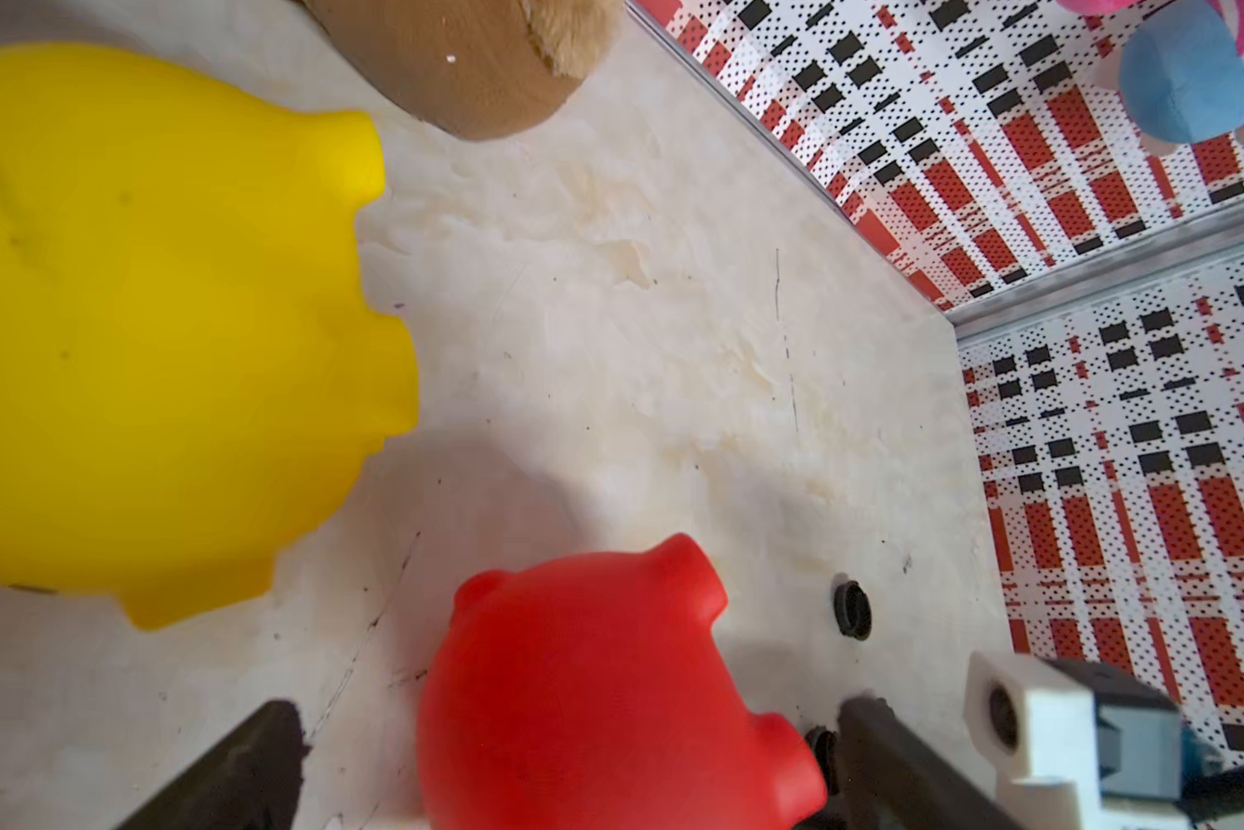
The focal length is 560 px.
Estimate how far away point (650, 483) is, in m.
0.299
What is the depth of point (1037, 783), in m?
0.175
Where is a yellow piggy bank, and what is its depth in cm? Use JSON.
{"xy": [110, 385], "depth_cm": 9.5}
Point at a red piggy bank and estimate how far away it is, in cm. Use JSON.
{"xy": [615, 794], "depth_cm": 12.5}
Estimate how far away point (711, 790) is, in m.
0.129
